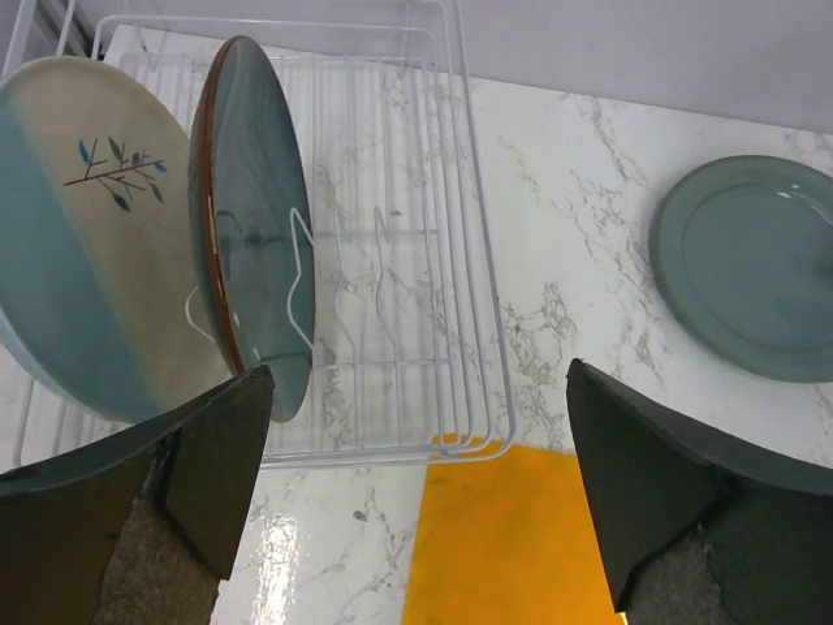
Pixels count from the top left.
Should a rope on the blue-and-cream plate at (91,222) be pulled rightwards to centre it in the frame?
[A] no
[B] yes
B
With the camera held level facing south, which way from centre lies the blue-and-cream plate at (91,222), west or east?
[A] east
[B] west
A
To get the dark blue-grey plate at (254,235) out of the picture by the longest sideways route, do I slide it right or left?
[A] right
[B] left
A
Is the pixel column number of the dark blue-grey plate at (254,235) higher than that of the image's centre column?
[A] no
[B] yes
A
